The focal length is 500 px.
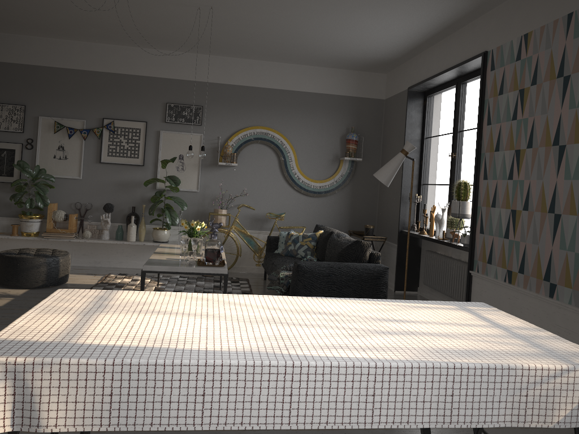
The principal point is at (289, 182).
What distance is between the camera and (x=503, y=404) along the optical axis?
1.46m

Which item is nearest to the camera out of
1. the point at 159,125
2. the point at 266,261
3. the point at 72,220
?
the point at 266,261

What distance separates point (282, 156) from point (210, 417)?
5845 mm

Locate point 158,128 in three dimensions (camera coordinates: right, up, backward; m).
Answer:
(-1.80, 0.74, -6.86)

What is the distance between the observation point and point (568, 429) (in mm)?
2812

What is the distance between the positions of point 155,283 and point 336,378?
15.7 feet

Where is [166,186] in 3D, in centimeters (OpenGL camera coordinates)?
(-166, -5, -674)

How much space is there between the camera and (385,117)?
7283mm

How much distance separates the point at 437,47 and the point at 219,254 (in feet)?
11.2

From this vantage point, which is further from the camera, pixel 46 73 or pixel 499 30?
pixel 46 73

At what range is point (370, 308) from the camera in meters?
2.05

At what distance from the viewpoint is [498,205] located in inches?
168

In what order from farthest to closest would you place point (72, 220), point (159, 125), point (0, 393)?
point (159, 125) → point (72, 220) → point (0, 393)

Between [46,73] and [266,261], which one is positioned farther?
[46,73]

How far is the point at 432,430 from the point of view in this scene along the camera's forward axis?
8.82 ft

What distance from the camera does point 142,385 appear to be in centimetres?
129

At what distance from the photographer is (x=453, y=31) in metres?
5.27

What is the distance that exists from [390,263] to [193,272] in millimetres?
3230

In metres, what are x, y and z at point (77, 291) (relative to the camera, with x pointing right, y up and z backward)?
(-0.85, -0.43, -2.00)

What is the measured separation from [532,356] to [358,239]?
5755 millimetres

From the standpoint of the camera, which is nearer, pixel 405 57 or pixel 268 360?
pixel 268 360

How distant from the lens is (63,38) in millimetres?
6616

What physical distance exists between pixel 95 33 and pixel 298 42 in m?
2.54
